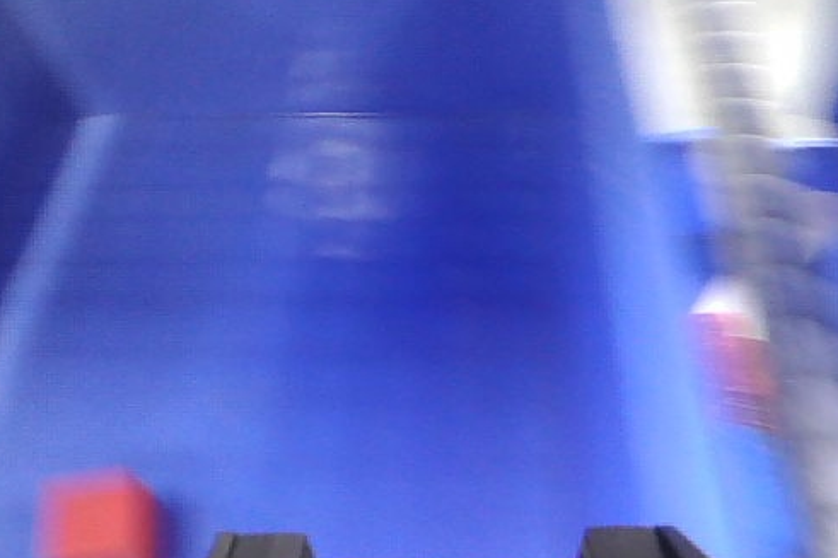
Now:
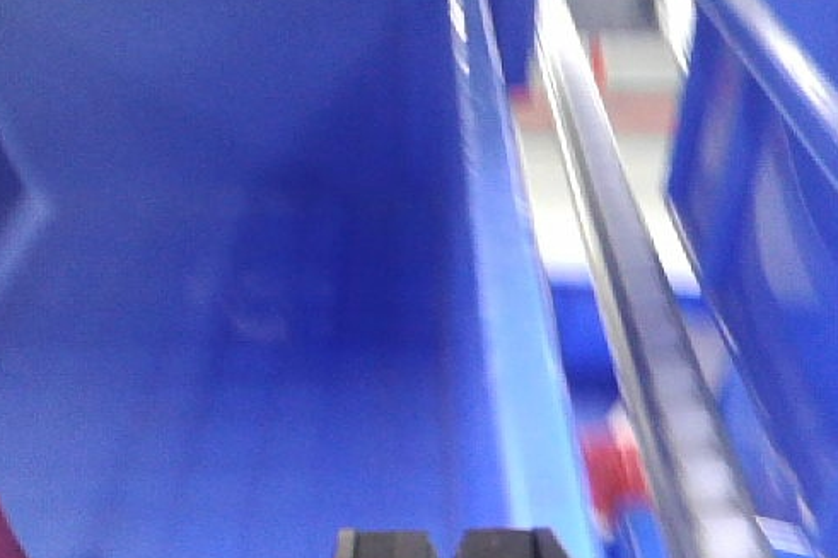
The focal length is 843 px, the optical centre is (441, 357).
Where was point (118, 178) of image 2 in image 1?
[180, 96]
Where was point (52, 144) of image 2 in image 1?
[102, 58]
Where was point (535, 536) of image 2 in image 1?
on the gripper
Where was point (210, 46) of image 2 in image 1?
out of view
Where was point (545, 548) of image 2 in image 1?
on the gripper
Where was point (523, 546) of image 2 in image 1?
on the gripper
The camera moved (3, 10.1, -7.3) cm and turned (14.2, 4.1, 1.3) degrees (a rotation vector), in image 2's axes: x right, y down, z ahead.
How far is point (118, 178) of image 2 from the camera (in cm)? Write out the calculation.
Same point in image 1: (180, 96)
Lens distortion: small
With the camera's turn undone = (180, 96) rotated by (-14.2, -4.1, -1.3) degrees = (122, 316)
Disparity in y = 316 - 178 = 138 px
Pixels from centre = 316 - 357 = -41 px
Depth = (focal length × move down - pixels from centre × move ahead) / disparity = (843 × 10.1 - (-41) × (-7.3)) / 138 = (8514.3 - 299.3) / 138 = 8215 / 138 = 59.5 cm
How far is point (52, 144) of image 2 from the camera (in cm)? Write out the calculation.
Same point in image 1: (102, 58)
Lens distortion: small
With the camera's turn undone = (102, 58) rotated by (-14.2, -4.1, -1.3) degrees = (46, 281)
Disparity in y = 281 - 144 = 137 px
Pixels from centre = 281 - 357 = -76 px
Depth = (focal length × move down - pixels from centre × move ahead) / disparity = (843 × 10.1 - (-76) × (-7.3)) / 137 = (8514.3 - 554.8) / 137 = 7959.5 / 137 = 58.1 cm
